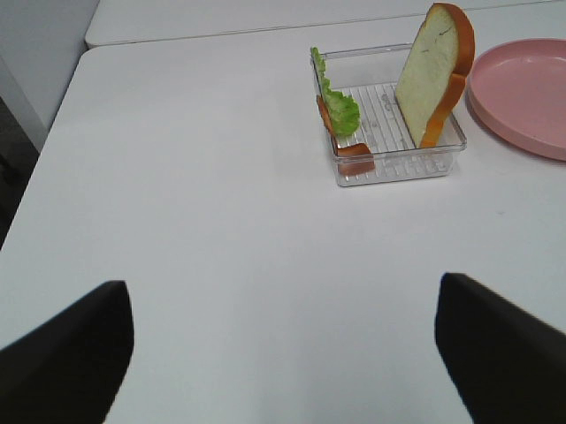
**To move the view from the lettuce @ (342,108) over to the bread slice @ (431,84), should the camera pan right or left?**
Right

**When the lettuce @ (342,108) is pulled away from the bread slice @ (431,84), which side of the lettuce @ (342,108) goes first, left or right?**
Left

